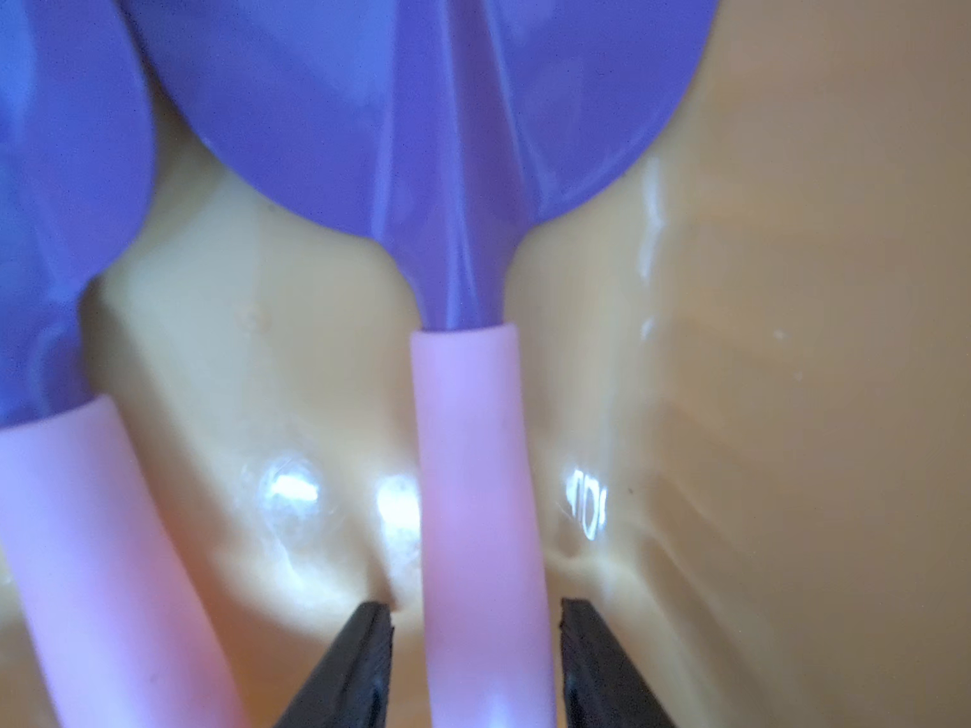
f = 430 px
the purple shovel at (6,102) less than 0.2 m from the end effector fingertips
yes

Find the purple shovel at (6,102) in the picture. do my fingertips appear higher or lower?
lower

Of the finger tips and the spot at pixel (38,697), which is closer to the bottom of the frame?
the spot at pixel (38,697)

